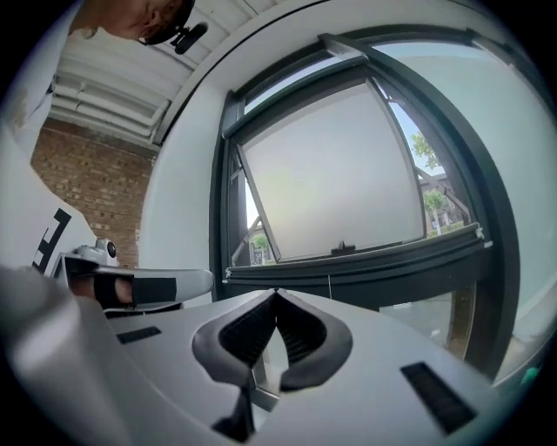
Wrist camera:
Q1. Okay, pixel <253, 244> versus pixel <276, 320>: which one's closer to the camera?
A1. Comparing pixel <253, 244> and pixel <276, 320>, the smaller distance from the camera belongs to pixel <276, 320>.

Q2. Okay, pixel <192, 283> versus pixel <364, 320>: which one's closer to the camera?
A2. Comparing pixel <192, 283> and pixel <364, 320>, the smaller distance from the camera belongs to pixel <364, 320>.

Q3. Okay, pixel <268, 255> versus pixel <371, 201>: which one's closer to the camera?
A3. Comparing pixel <268, 255> and pixel <371, 201>, the smaller distance from the camera belongs to pixel <371, 201>.

